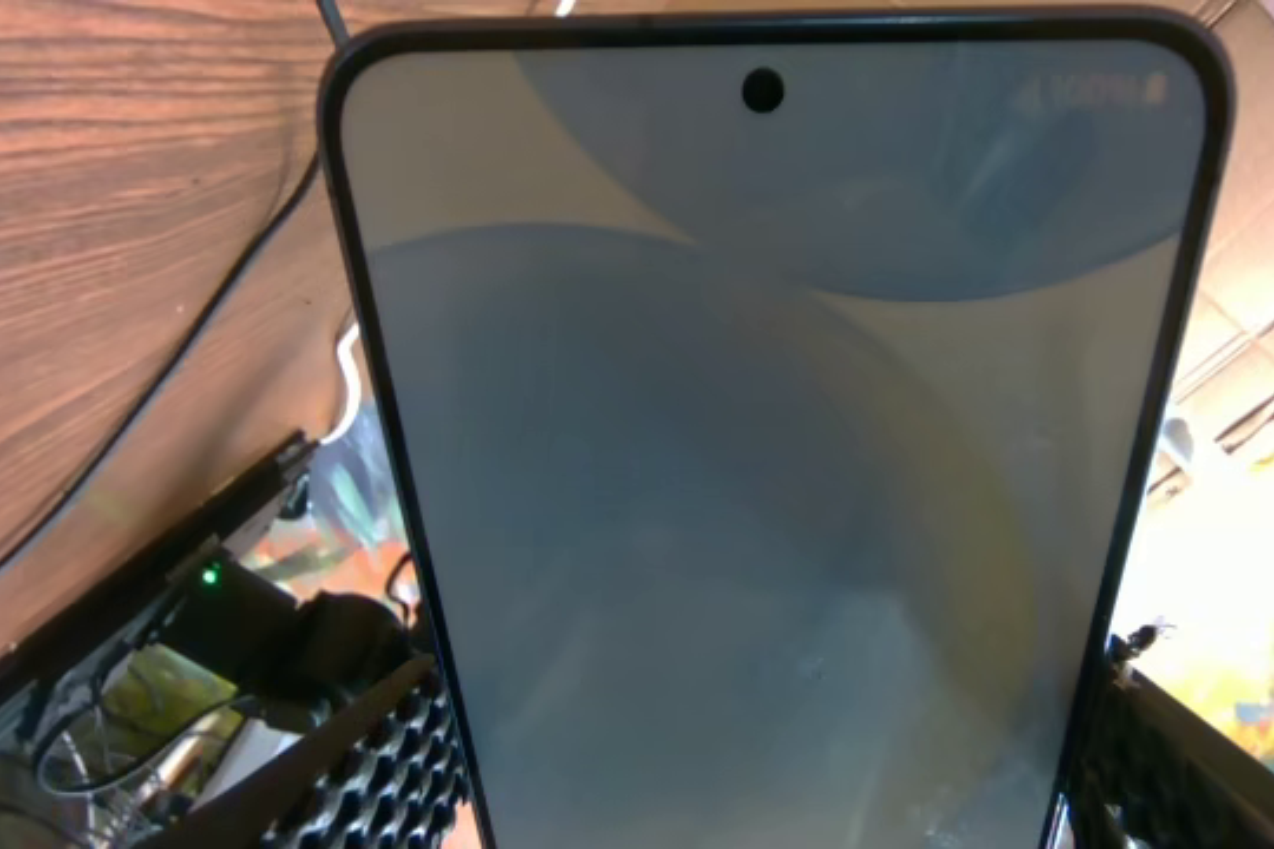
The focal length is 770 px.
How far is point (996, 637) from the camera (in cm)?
8.2
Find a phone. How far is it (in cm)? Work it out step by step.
Position in the image: (770, 255)
Endpoints: (387, 437), (1154, 427)
Apparent size = √((1154 - 387)² + (437 - 427)²) = 767 px
Real size ≈ 7.3 cm
Distance from the camera = focal length × real size / apparent size = 770 × 7.3 / 767 = 7.3 cm
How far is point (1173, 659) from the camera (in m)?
1.138
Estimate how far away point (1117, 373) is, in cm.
7.0
